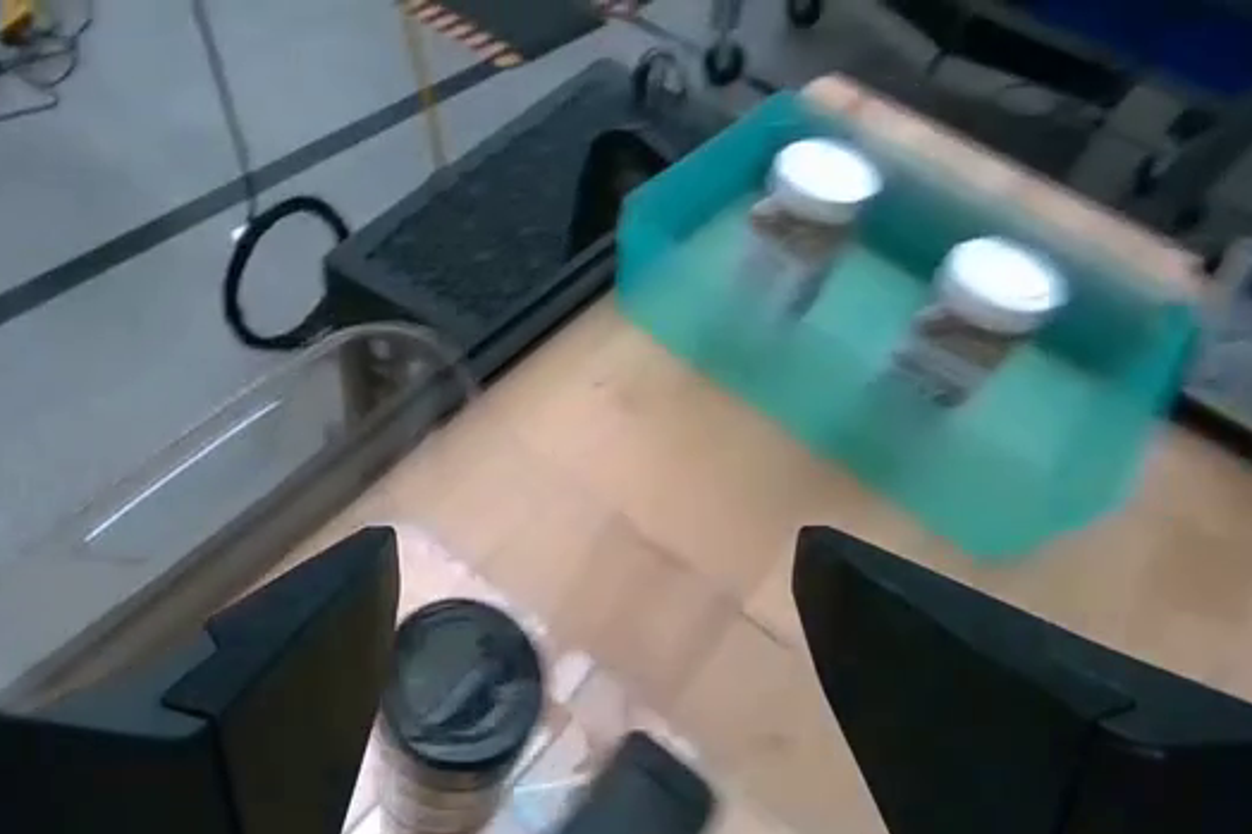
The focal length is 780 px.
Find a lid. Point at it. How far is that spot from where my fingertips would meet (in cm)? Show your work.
Where the fingertips would meet: pixel (591, 573), depth ≈ 11.0 cm
Lid: pixel (999, 278), depth ≈ 31.6 cm
Ahead = object depth - fingertip depth = 31.6 - 11.0 = 20.6 cm
Right of the fingertips ≈ 18.7 cm
Down from the fingertips ≈ -8.5 cm
Total distance = √(ahead² + right² + down²) = √(20.6² + 18.7² + (-8.5)²) = 29.1 cm
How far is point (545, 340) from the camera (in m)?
0.409
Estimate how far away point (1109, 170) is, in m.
2.040
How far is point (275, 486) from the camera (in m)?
0.293
